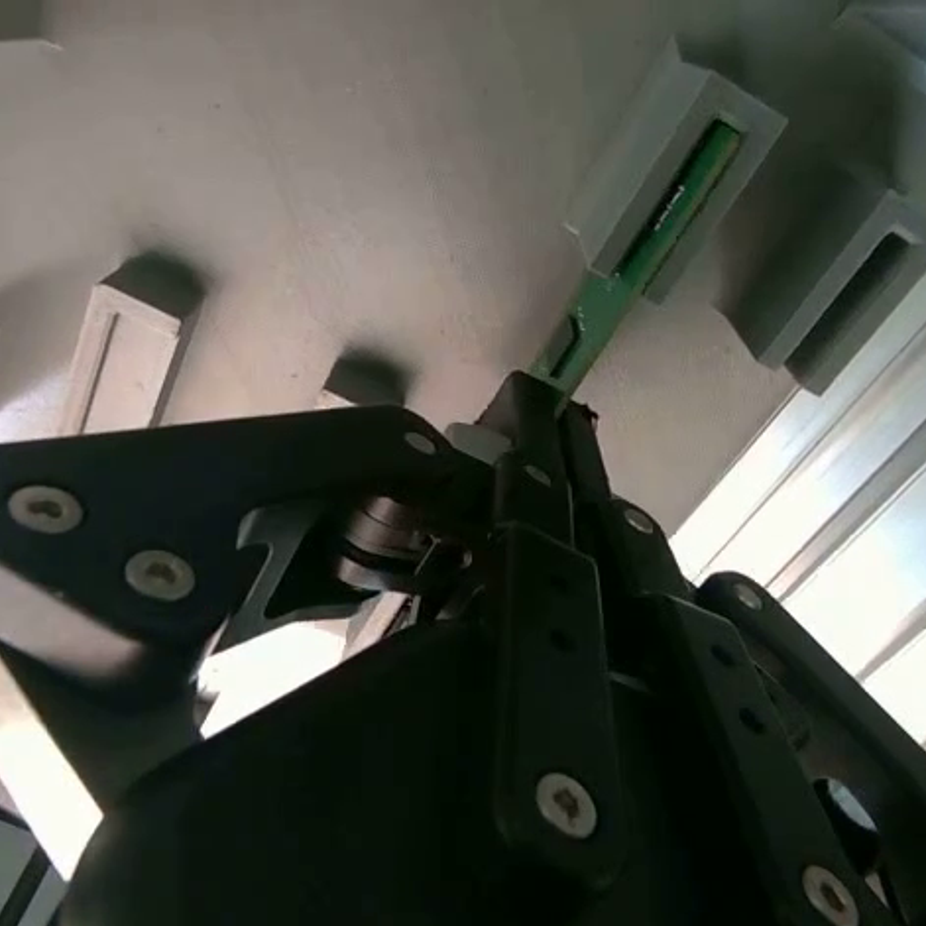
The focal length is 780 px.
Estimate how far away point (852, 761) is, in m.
0.102
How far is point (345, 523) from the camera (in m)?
0.109
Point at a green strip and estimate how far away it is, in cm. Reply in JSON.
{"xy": [602, 303], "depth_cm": 14.3}
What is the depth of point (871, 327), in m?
0.137
